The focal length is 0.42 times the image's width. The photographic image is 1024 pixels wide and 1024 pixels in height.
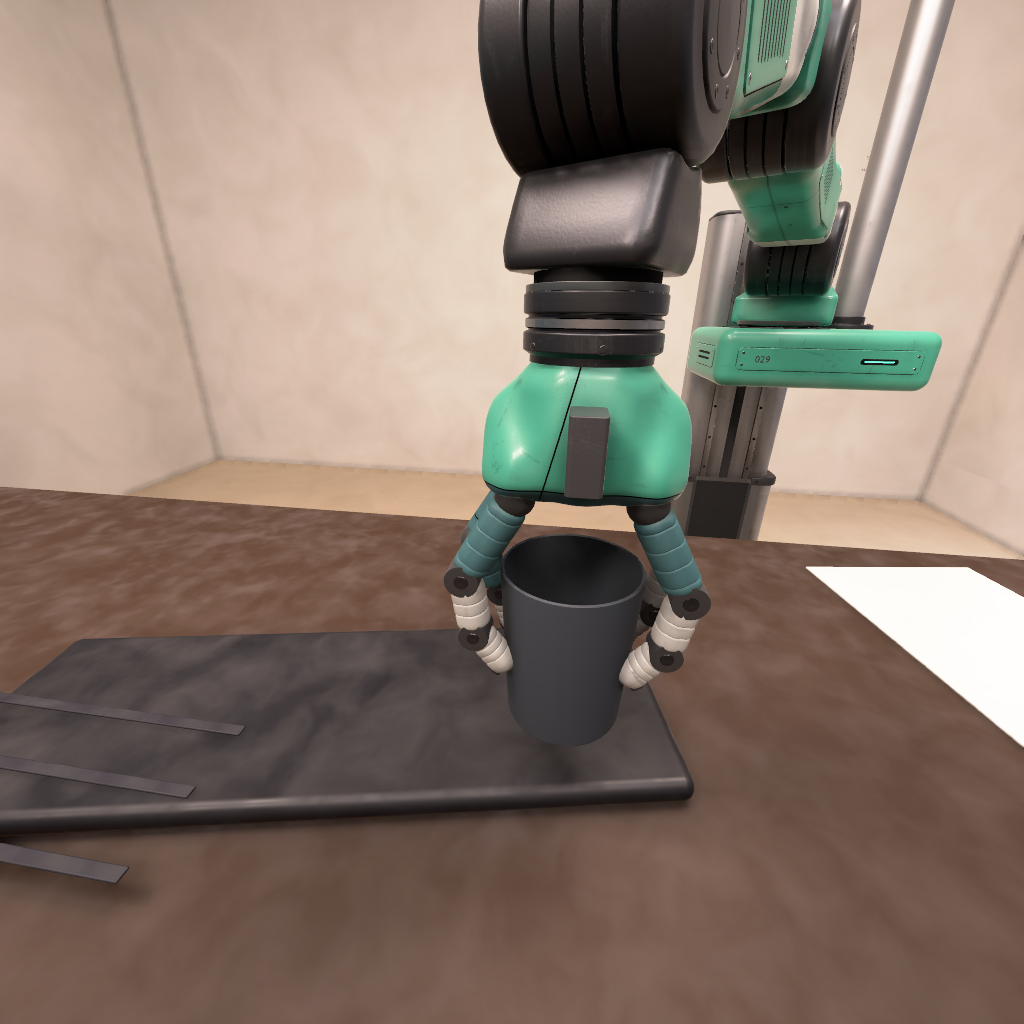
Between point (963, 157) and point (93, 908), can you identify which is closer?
point (93, 908)

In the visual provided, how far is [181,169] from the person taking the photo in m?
2.799

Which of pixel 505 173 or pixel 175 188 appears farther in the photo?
pixel 175 188

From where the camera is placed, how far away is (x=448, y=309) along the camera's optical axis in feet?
9.499

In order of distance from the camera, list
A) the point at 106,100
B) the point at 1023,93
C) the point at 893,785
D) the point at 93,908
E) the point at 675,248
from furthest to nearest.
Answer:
1. the point at 106,100
2. the point at 1023,93
3. the point at 893,785
4. the point at 93,908
5. the point at 675,248

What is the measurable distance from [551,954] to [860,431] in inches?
136.28

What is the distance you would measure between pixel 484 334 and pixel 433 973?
9.957 ft

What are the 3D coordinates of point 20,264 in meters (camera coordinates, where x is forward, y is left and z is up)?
(2.225, 2.411, 1.214)

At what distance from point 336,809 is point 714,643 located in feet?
1.139

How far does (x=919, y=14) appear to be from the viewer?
2.079 feet

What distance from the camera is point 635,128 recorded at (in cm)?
14.6

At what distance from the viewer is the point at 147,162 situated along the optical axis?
9.223ft

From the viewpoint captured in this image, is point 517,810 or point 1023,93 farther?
point 1023,93

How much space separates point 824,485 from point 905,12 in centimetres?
233.5

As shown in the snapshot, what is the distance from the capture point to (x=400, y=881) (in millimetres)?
249

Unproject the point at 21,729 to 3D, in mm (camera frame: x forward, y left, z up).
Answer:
(315, 341, -151)

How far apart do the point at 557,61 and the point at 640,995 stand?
0.371 m

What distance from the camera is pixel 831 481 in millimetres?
2973

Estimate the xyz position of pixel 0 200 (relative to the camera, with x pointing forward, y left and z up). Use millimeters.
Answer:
(2133, 2405, 1465)

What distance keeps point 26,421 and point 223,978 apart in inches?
125.55

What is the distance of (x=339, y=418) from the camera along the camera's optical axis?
10.777 ft

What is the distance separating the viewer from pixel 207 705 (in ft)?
1.105

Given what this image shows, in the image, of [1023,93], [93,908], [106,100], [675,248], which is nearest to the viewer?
[675,248]
